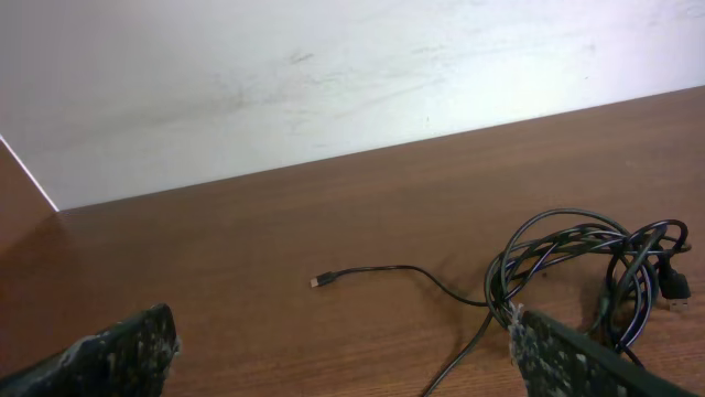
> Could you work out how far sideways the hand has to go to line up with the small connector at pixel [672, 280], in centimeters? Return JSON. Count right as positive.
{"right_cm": 23.4}
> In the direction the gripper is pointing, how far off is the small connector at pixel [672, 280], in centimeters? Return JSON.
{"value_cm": 13.6}
